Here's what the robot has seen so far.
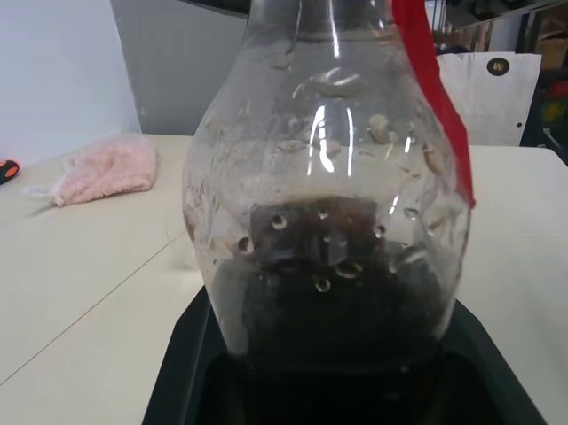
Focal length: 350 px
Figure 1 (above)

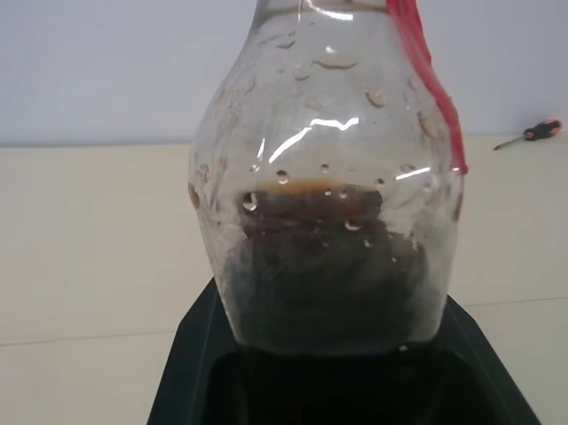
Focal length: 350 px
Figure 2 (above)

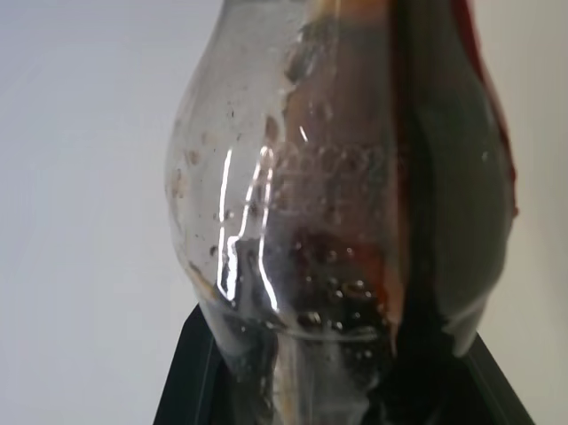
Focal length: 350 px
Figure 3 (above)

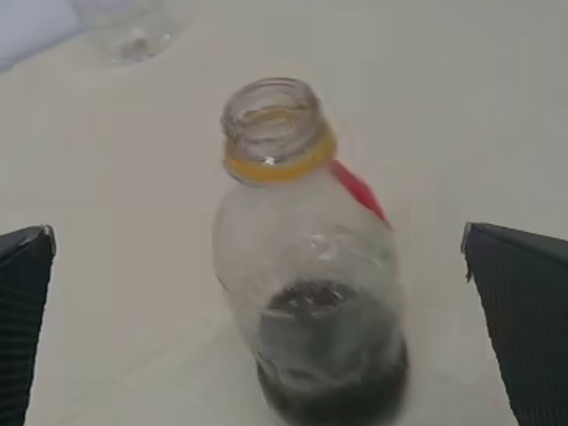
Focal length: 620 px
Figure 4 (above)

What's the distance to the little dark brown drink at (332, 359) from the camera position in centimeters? about 22.2 cm
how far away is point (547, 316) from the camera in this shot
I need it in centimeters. about 8.4 cm
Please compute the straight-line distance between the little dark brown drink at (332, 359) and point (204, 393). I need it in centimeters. about 9.2 cm
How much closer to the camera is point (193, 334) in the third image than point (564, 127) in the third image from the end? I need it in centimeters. 51.4 cm
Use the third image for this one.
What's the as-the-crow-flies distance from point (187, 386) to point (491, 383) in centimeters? about 5.8 cm
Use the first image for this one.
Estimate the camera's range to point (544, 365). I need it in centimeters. about 19.0 cm
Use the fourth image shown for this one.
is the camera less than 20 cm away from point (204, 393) no
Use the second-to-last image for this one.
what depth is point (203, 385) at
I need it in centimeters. about 5.9 cm
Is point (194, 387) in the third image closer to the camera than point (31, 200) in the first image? yes
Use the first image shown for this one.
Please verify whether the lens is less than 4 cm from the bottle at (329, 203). no
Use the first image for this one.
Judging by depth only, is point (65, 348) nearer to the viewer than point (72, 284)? yes
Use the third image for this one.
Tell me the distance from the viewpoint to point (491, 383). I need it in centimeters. about 6.7 cm
